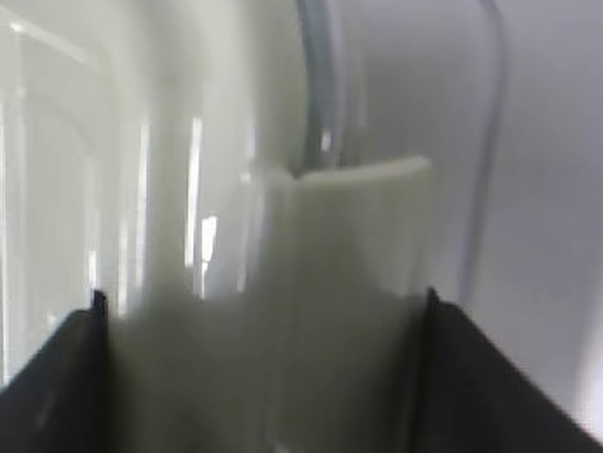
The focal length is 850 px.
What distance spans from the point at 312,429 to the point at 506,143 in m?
0.064

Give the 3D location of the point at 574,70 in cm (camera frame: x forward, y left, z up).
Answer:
(12.7, -4.0, 2.3)

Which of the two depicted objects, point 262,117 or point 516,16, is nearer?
point 262,117

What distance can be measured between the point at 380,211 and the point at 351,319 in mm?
12

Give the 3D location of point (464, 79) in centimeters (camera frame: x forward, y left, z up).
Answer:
(14.2, -2.7, 2.5)

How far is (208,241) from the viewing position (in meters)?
0.089

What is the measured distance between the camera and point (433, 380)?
10.2 cm

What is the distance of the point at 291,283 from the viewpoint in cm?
8.8

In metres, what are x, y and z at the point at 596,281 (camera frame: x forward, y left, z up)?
(0.131, -0.044, -0.008)

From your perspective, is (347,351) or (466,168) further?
(466,168)

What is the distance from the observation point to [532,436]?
0.086 metres

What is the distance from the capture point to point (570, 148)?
130 mm

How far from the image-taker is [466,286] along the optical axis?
15.1cm

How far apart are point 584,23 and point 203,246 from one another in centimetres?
6.9

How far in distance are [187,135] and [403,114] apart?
7.2 cm

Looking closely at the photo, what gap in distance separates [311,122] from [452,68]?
6.4 centimetres

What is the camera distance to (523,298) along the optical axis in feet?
0.467

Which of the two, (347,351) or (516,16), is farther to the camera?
(516,16)

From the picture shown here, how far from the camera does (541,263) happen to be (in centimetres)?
13.8

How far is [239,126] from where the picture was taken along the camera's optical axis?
3.37 inches

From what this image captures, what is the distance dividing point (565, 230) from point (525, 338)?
2.1 cm
